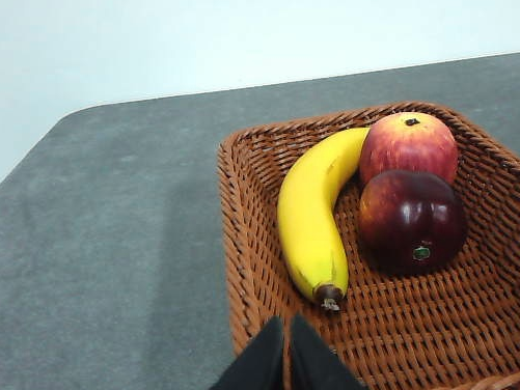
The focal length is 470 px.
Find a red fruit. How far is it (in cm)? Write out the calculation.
Location: (409, 146)
Endpoints: (362, 147), (457, 147)
Size in pixels = 457 − 362 = 95 px
Actual size ≈ 6.4 cm
Depth = focal length × actual size ÷ size in pixels = 470 × 6.4 ÷ 95 = 31.7 cm
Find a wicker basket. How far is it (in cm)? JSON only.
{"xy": [260, 279], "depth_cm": 24.2}
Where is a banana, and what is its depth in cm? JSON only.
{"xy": [310, 217], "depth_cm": 29.1}
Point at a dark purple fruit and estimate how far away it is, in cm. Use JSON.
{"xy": [413, 219], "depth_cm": 27.0}
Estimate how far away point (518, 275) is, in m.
0.280
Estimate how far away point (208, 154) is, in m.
0.508
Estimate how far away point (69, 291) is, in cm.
33.0
